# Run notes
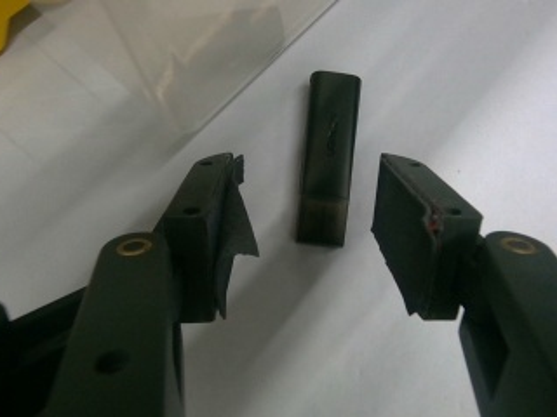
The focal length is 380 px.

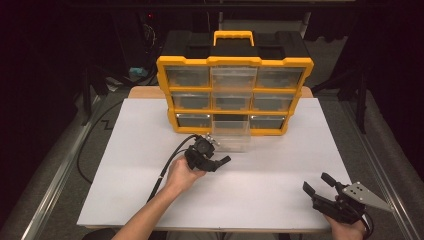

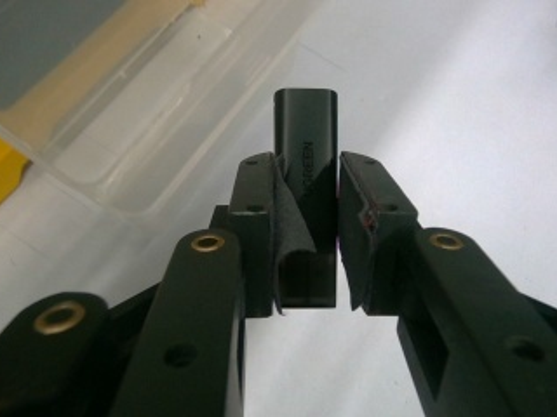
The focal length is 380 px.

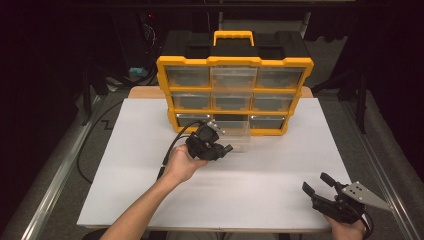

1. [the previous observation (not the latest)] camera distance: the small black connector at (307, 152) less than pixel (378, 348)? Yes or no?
Yes.
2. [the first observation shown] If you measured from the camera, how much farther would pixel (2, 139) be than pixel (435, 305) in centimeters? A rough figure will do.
5
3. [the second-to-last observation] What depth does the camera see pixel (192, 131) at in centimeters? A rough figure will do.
21
